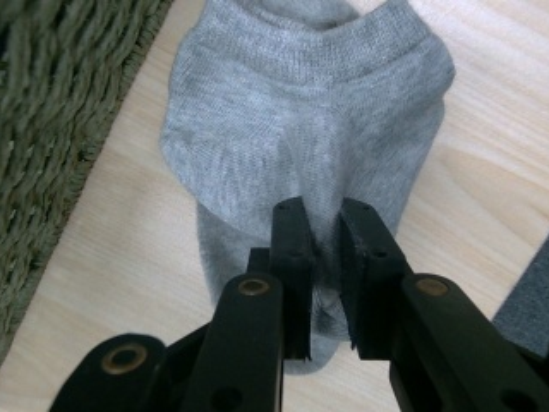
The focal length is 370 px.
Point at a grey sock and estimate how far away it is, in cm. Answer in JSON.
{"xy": [311, 129], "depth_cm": 9.7}
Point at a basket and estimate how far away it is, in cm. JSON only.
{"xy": [2, 172], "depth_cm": 11.2}
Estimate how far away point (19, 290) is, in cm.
16.1
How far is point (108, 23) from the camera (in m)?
0.12
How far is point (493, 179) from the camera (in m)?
0.15
